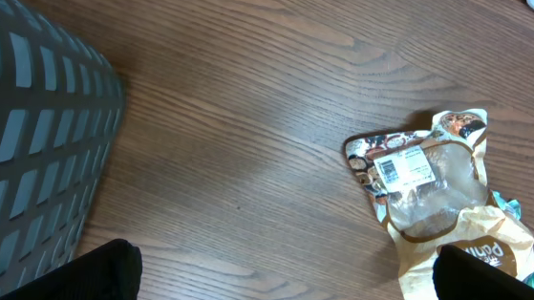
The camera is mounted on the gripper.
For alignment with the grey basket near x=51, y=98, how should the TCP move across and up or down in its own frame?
Left by 4.9 inches and up by 1.0 inches.
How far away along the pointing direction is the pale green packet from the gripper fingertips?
Roughly 8.5 inches.
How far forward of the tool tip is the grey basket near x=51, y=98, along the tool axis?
Roughly 3.4 inches.
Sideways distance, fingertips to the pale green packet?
Right by 9.9 inches.
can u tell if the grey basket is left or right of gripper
Left.
